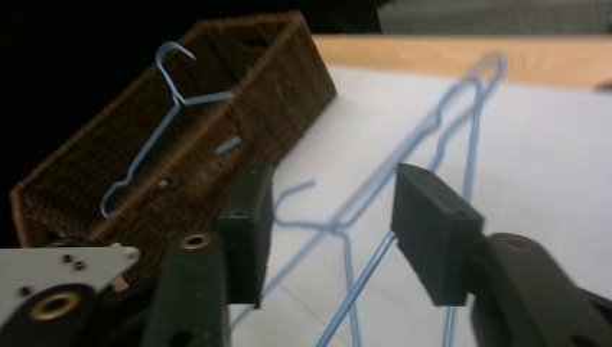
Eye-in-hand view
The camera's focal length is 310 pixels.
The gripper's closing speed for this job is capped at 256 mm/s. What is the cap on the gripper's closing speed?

The closing speed is capped at 256 mm/s.

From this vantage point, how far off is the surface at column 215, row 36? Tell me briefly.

504 mm or so.

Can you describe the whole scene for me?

Dark gripper jaws reach in from the bottom of the view over a white surface where thin light blue hangers are lying. A brown woven basket stands at the left with a blue hanger resting over its edge. A strip of light wood runs along the back, and the area at the upper left is very dark.

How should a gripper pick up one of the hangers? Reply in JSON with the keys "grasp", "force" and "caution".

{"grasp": "close the jaws across a straight stretch of the thin frame", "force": "gentle but firm enough to stop it twisting", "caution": "lift slowly so it does not snag on another hanger or the basket"}

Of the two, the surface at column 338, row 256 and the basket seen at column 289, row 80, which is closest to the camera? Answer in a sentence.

The surface at column 338, row 256 is in front.

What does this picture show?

A gripper with dark jaws is held over a white surface with light blue hangers on it, next to a brown woven basket with another hanger hooked over its side.

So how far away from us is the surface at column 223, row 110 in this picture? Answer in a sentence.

That's 325 mm.

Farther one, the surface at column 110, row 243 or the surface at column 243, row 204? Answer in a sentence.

It would be the surface at column 110, row 243.

